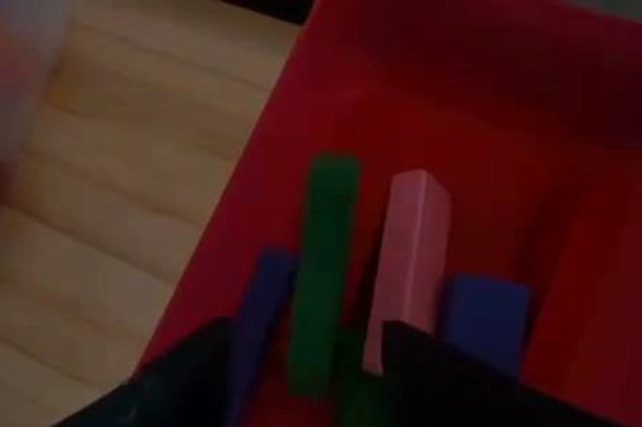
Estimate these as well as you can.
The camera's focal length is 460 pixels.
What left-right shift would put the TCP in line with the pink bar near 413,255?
0.04 meters right to line up with the pink bar near 413,255.

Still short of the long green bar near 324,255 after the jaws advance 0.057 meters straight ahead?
no

